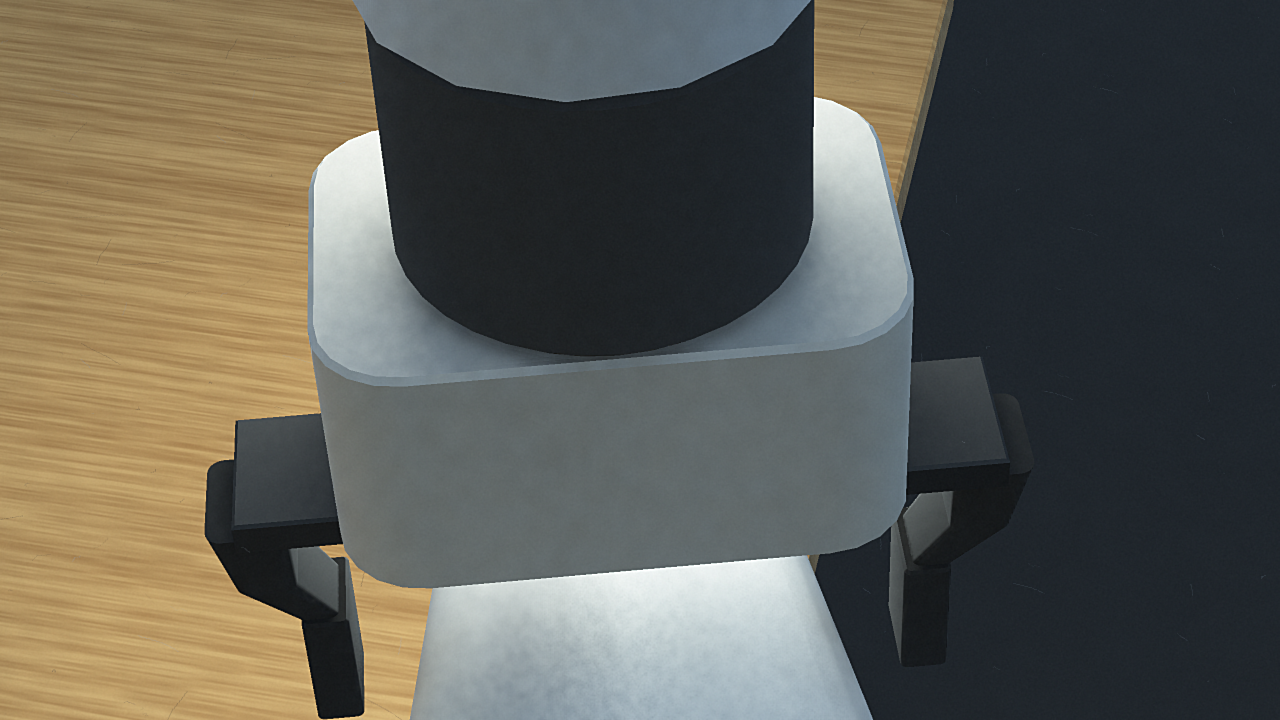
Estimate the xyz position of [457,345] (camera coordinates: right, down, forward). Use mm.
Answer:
(-25, -2, 372)

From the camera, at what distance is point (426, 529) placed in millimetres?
387

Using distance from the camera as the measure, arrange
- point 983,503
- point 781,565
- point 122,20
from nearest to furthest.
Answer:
point 983,503 → point 781,565 → point 122,20

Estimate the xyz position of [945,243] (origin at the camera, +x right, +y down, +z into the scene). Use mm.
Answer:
(285, -109, 2559)

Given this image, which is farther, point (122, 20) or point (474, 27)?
point (122, 20)

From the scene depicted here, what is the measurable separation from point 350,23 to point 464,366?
937mm

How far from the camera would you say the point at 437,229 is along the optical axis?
0.361 meters

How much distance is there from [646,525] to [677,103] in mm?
75

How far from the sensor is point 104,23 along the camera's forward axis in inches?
50.56

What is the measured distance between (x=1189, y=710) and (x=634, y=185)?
71.33 inches

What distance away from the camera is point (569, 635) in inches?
16.67

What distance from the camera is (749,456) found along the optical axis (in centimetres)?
38.2

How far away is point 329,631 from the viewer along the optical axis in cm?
43.0

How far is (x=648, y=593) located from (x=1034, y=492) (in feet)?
6.178

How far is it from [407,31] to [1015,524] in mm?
1950

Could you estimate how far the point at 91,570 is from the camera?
0.989 m

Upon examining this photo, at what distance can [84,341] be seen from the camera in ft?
3.591

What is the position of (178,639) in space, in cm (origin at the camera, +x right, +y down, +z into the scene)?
(-16.2, 9.8, 96.2)

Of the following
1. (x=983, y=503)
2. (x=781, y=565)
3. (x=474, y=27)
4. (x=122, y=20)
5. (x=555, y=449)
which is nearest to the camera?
(x=474, y=27)

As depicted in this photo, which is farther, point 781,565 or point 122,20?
point 122,20

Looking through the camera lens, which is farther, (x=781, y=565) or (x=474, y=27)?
(x=781, y=565)

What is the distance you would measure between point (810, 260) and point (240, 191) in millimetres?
820

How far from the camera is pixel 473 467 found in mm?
379
